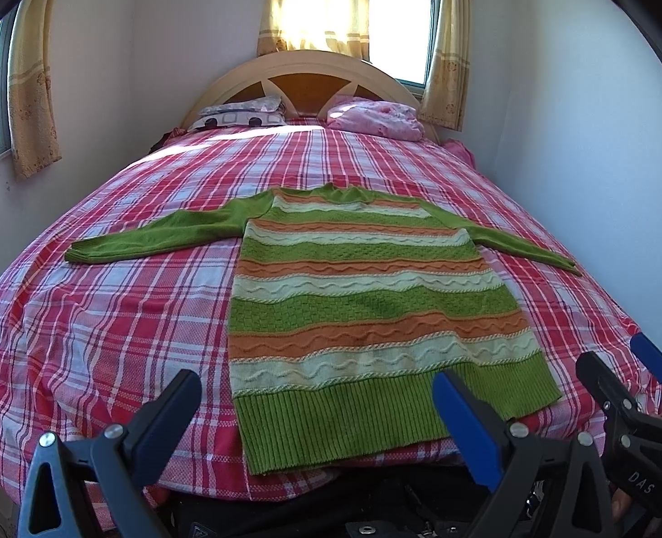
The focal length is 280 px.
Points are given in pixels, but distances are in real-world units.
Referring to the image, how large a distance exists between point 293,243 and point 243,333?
0.18 m

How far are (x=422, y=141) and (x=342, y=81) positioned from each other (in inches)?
27.32

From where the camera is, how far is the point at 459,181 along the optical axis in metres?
0.87

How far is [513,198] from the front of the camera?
1810 millimetres

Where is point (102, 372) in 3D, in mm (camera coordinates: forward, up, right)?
(215, -112, -256)

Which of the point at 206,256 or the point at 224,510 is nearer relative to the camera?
the point at 224,510

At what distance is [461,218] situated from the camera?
593 millimetres

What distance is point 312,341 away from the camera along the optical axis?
280mm

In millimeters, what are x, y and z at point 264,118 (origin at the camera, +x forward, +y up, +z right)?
(1461, 921, -385)

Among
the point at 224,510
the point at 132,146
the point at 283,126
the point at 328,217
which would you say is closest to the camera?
the point at 224,510

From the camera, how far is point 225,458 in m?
0.19

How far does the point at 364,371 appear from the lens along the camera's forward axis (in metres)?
0.26

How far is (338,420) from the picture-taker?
221mm

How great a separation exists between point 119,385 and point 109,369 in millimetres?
27

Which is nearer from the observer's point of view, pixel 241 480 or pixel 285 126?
pixel 241 480

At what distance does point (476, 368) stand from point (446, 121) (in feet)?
6.49

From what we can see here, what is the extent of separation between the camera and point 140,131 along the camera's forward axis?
1633mm

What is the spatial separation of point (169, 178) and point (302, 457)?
786 millimetres

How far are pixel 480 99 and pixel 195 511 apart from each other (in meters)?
2.56

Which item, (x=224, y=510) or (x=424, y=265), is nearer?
(x=224, y=510)

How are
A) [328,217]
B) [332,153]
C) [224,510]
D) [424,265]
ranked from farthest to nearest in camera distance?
[332,153]
[328,217]
[424,265]
[224,510]

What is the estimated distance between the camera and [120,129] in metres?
1.42

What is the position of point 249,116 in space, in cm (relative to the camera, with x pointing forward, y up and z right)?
(144.0, 93.2, -47.4)
